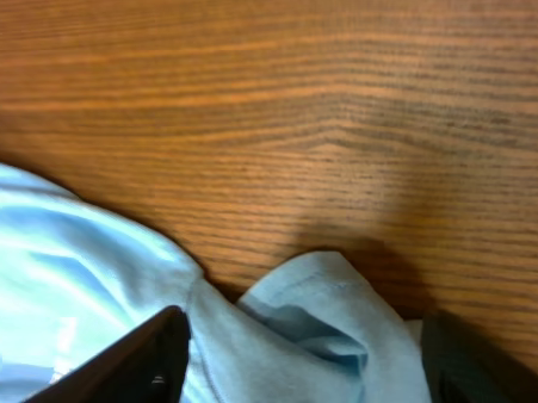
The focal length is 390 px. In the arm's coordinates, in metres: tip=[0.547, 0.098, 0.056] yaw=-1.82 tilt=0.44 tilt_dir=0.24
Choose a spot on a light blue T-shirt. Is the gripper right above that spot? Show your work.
Light blue T-shirt: pixel (51, 273)
Spot straight below the gripper: (335, 272)
Offset right in the image ≈ -0.134 m
Offset up in the image ≈ -0.010 m
Image right, in the arm's axes = (cos(yaw), sin(yaw)) = (cos(-1.82), sin(-1.82)) = (-0.247, -0.969)
Image up, in the arm's axes = (-sin(yaw), cos(yaw)) = (0.969, -0.247)
Move = offset right × image right + offset up × image up = -0.134 × (-0.247, -0.969) + (-0.010) × (0.969, -0.247) = (0.023, 0.132) m
New position = tip + move = (0.547, 0.098) + (0.023, 0.132) = (0.570, 0.230) m
Length of the move = √(0.023² + 0.132²) = 0.134 m
Lined up (within 0.02 m)? 0.134 ≥ 0.02, so no
